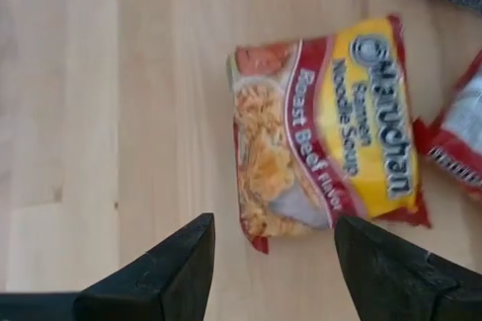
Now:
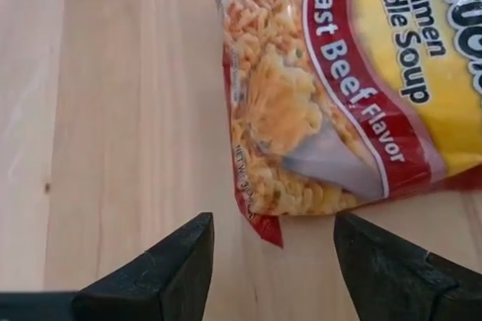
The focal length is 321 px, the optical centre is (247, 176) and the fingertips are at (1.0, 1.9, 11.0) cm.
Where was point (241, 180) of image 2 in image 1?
[244, 213]
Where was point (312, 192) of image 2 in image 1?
[286, 224]
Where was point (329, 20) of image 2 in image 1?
[301, 115]
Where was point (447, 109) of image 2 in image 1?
[368, 180]
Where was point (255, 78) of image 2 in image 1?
[253, 147]
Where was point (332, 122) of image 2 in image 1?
[300, 182]
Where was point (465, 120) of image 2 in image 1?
[378, 188]
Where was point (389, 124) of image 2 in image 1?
[334, 187]
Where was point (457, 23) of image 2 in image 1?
[380, 124]
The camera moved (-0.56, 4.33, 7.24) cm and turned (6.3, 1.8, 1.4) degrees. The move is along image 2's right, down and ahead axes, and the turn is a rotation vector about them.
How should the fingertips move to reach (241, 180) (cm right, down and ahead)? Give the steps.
Match in image 1: (244, 213)
Lens distortion: small
With the camera's turn undone = (244, 213) rotated by (-6.3, -1.8, -1.4) degrees = (235, 250)
Disparity in y = 250 - 180 = 70 px
Pixels from centre = 250 - 176 = 74 px
Depth = (focal length * move down - pixels from centre * move ahead) / disparity = (321 * 4.33 - 74 * 7.24) / 70 = (1389.93 - 535.76) / 70 = 854.17 / 70 = 12.2 cm
Right of the camera = (x - centre x) * depth / focal length = (241 - 247) * 12.2 / 321 = -0.2 cm
Down from the camera = (y - centre y) * depth / focal length = (180 - 176) * 12.2 / 321 = 0.2 cm
Offset = (right, down, depth) - fingertips = (-0.2, 0.2, 12.2) - (1.0, 1.9, 11.0) = (-1.2, -1.7, 1.2) cm
Would the fingertips close on that exact spot? no
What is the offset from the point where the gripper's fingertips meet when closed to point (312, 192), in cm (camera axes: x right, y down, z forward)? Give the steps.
Match in image 1: (286, 224)
Lens distortion: small
With the camera's turn undone = (286, 224) rotated by (-6.3, -1.8, -1.4) degrees = (278, 260)
Disparity in y = 260 - 192 = 68 px
Pixels from centre = 260 - 176 = 84 px
Depth = (focal length * move down - pixels from centre * move ahead) / disparity = (321 * 4.33 - 84 * 7.24) / 68 = (1389.93 - 608.16) / 68 = 781.77 / 68 = 11.5 cm
Right of the camera = (x - centre x) * depth / focal length = (312 - 247) * 11.5 / 321 = 2.3 cm
Down from the camera = (y - centre y) * depth / focal length = (192 - 176) * 11.5 / 321 = 0.6 cm
Offset = (right, down, depth) - fingertips = (2.3, 0.6, 11.5) - (1.0, 1.9, 11.0) = (1.3, -1.3, 0.5) cm
Would the fingertips close on that exact spot? maybe
